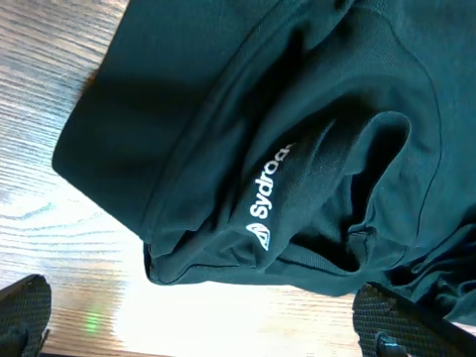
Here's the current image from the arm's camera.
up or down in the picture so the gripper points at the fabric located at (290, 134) up
